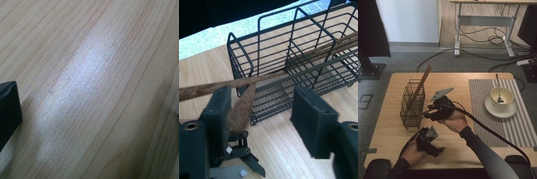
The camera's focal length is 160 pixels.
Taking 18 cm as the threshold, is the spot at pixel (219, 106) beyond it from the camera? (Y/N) N
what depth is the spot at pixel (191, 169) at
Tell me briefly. Close to 4.7 cm.
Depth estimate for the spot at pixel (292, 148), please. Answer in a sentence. Its depth is about 25.9 cm.
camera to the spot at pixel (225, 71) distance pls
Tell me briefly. Roughly 34.5 cm from the viewpoint.
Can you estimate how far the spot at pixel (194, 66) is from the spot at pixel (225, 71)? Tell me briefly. ~7.6 cm
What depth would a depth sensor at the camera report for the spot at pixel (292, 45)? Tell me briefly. Approximately 39.3 cm.
